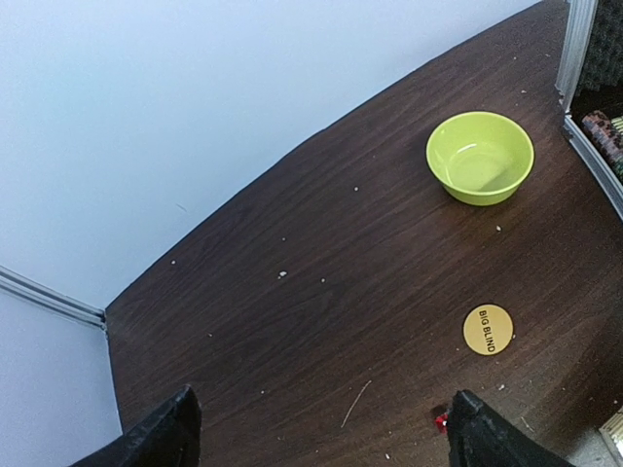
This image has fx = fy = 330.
the lime-green bowl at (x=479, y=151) fingertip range	34.6 cm
